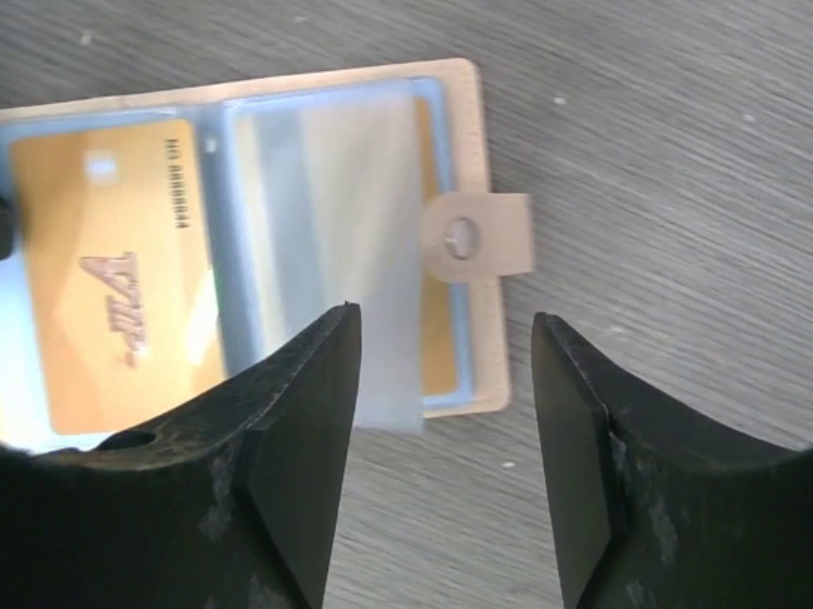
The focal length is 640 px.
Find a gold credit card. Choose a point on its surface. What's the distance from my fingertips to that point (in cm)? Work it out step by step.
Where the fingertips would meet: at (439, 327), depth ≈ 14.9 cm
Gold credit card: at (122, 293), depth ≈ 18.5 cm
Forward = object depth - fingertip depth = 18.5 - 14.9 = 3.6 cm
Right of the fingertips ≈ -9.2 cm
Down from the fingertips ≈ -0.6 cm
Straight-line distance = √(forward² + right² + down²) = √(3.6² + (-9.2)² + (-0.6)²) = 9.9 cm
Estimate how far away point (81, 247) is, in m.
0.18
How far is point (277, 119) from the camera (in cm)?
18.0
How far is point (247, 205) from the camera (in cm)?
18.3
